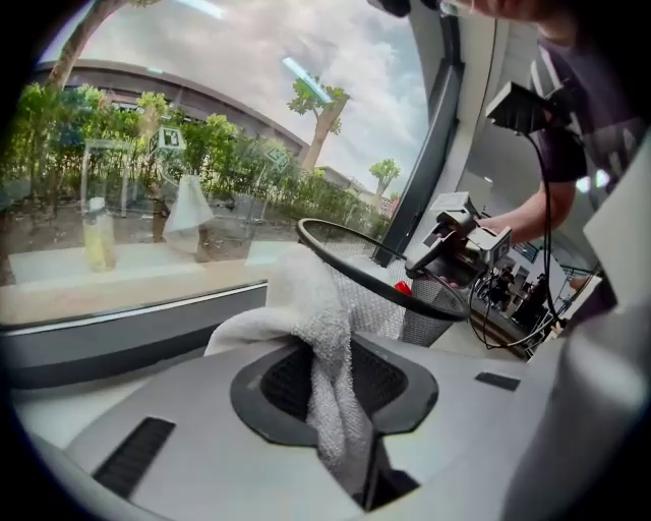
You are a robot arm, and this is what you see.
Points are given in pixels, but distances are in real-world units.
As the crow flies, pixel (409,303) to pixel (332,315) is 0.064 meters.
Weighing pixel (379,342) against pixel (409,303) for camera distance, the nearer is pixel (379,342).
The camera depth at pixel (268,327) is 0.082 meters.
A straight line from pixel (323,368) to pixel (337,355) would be 0.012 meters long.
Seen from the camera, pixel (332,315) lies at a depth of 0.084 meters.
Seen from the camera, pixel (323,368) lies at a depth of 0.079 meters.
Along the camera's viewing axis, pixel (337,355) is 0.080 meters out.
